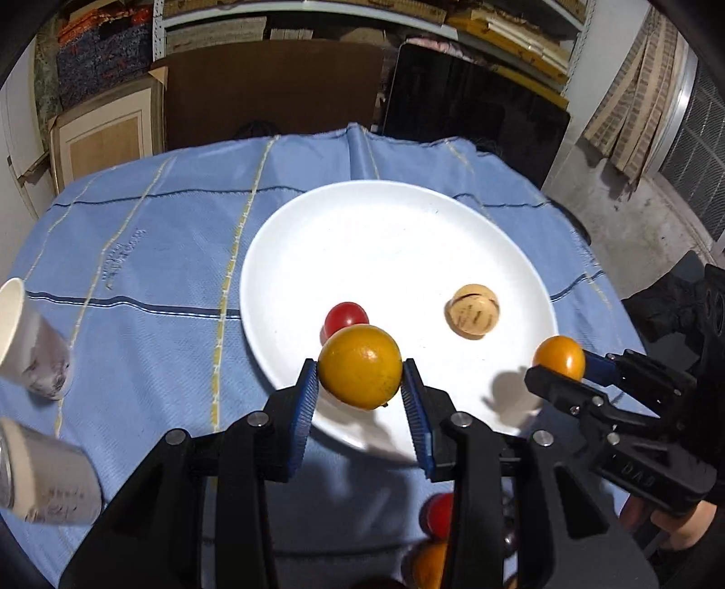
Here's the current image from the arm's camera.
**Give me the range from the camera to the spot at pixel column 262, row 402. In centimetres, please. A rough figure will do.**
It's 16 centimetres away.

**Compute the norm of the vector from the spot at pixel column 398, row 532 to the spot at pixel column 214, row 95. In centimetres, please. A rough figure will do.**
About 120 centimetres.

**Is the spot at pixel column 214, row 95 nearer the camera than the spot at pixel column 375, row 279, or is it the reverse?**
The spot at pixel column 375, row 279 is closest.

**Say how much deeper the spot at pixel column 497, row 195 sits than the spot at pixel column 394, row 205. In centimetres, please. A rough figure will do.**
By about 11 centimetres.

